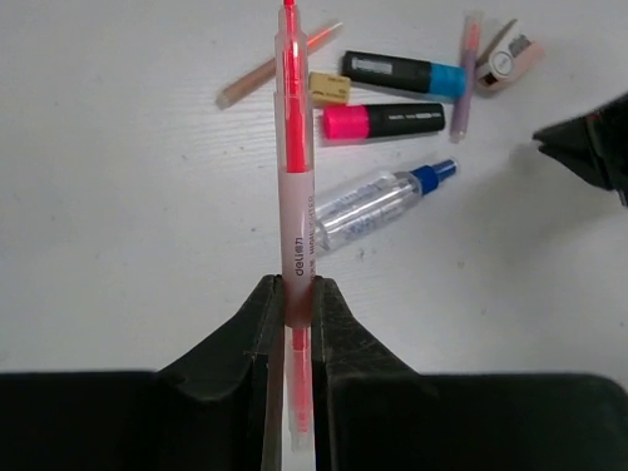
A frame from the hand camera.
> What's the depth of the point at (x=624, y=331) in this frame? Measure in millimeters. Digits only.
448
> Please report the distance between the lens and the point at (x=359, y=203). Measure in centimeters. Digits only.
36.5
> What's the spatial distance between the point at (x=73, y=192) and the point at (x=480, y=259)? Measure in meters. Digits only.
0.323
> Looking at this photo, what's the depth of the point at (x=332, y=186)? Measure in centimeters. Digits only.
38.9
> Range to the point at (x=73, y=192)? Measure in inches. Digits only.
13.4
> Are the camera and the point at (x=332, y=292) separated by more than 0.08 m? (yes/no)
yes
